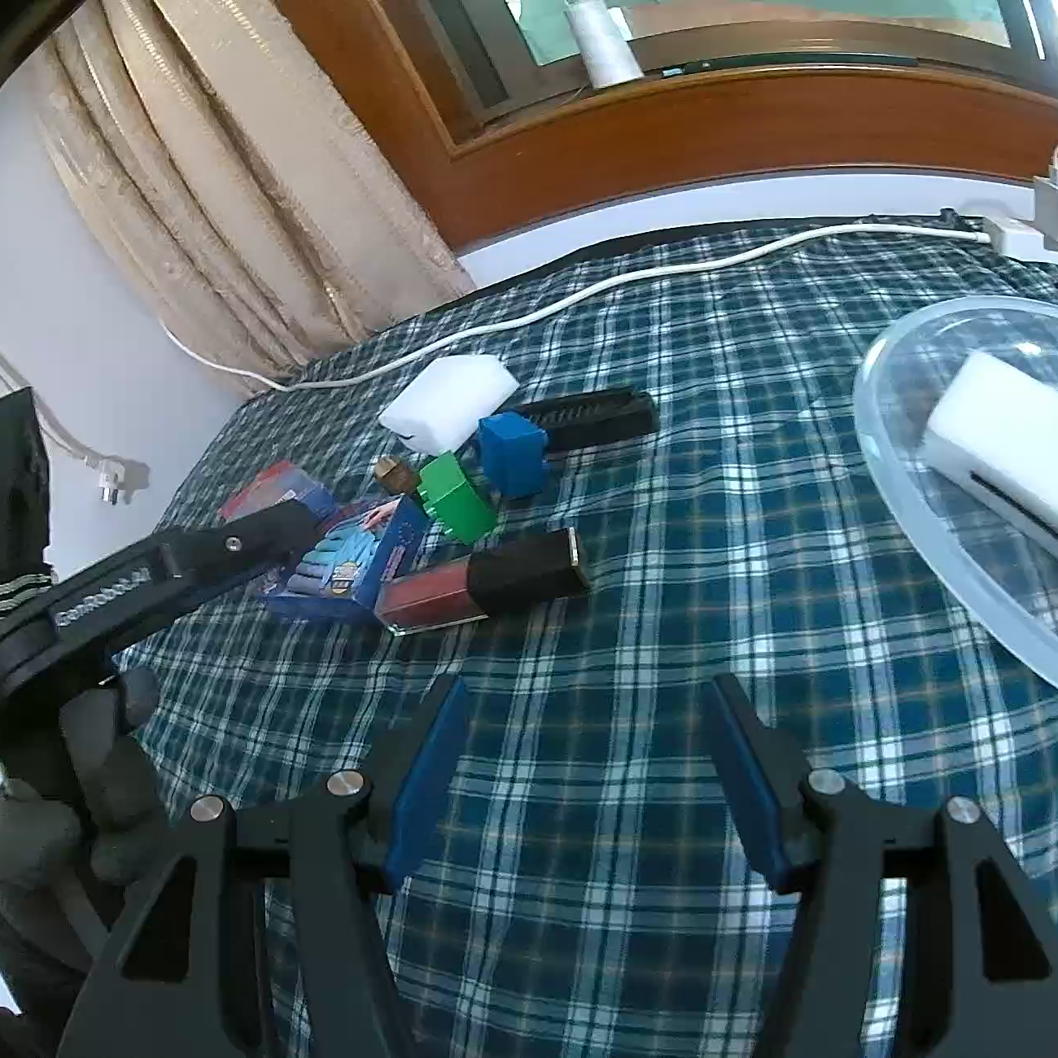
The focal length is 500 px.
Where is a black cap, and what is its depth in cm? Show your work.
Position in the image: (533, 570)
Endpoints: (467, 588), (579, 558)
Size in pixels = √((579 − 467)² + (588 − 558)²) = 116 px
Real size ≈ 4.5 cm
Depth = focal length × real size / size in pixels = 500 × 4.5 / 116 = 19.4 cm
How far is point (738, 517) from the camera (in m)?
0.189
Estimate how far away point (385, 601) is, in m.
0.200
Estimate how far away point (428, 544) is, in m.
0.240
